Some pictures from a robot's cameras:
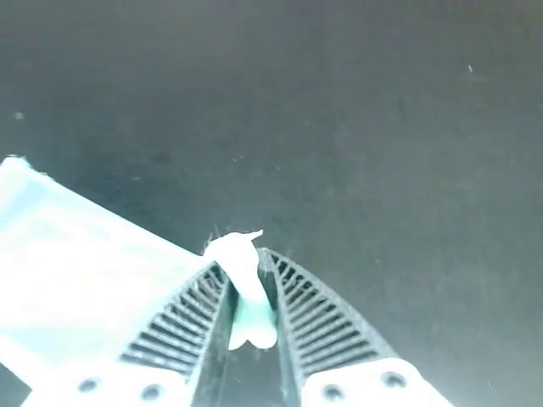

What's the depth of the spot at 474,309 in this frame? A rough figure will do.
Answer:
32 centimetres
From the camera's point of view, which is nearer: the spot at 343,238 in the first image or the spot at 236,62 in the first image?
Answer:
the spot at 343,238 in the first image
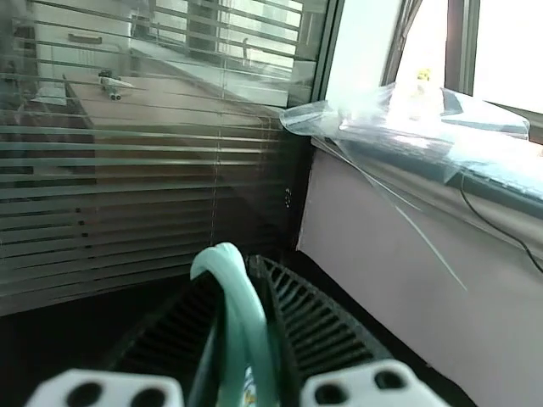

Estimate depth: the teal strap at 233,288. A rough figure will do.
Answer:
11 centimetres
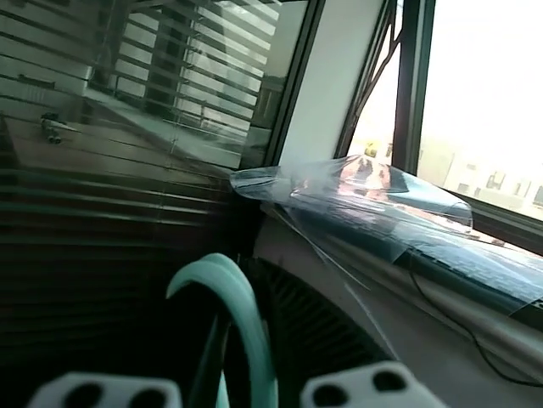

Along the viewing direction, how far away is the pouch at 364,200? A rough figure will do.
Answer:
60 centimetres
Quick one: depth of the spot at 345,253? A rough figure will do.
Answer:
53 centimetres
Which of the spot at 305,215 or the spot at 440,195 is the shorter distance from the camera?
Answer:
the spot at 305,215
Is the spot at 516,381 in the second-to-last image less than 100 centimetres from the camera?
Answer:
yes
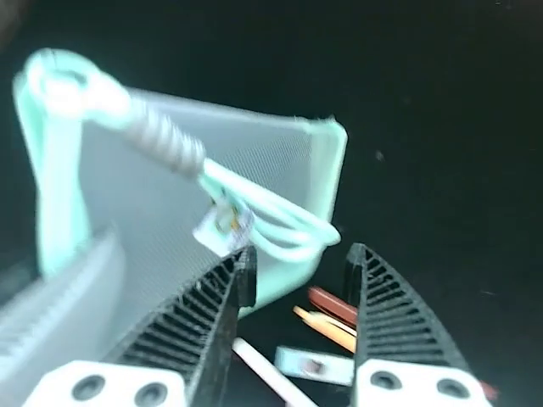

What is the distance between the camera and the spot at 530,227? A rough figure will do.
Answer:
29 centimetres
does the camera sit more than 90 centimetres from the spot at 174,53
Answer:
no
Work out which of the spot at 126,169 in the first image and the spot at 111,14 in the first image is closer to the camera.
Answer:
the spot at 126,169 in the first image
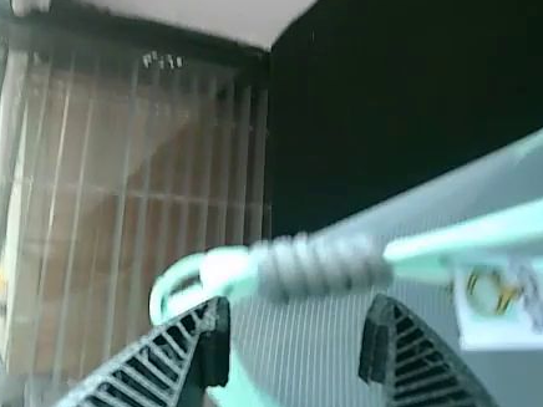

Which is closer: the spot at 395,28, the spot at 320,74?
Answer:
the spot at 395,28
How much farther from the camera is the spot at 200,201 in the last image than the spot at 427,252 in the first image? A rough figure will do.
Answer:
27 centimetres
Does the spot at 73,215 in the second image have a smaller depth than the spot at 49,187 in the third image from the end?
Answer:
no
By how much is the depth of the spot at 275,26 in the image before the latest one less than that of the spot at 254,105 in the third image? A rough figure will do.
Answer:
21 centimetres
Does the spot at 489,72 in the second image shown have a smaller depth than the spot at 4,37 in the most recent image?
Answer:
no
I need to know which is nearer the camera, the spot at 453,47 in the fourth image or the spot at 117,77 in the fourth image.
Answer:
the spot at 453,47 in the fourth image
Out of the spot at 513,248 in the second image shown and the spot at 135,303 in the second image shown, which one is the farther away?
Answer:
the spot at 135,303 in the second image shown
